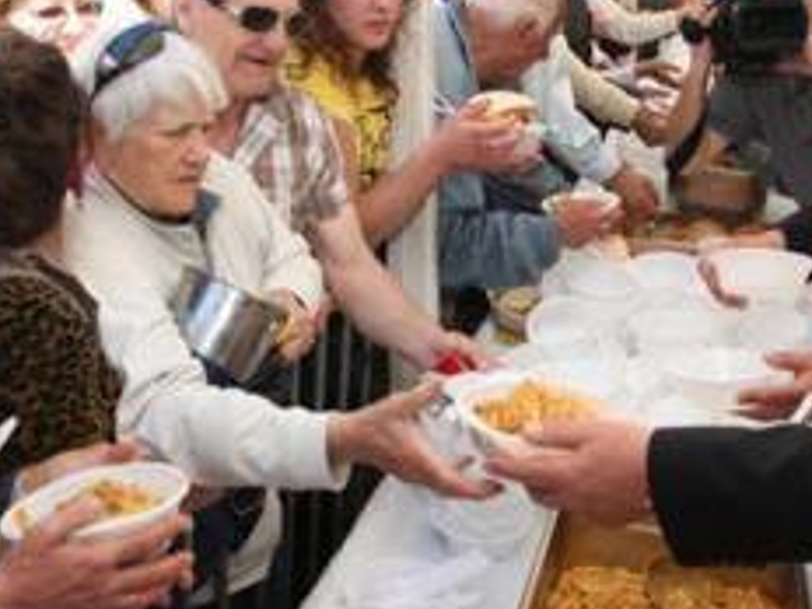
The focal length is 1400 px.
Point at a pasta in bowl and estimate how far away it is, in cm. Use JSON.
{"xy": [110, 495], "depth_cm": 130.1}
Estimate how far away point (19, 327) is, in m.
1.434
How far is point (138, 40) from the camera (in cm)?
171.8
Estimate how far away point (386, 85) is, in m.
2.320
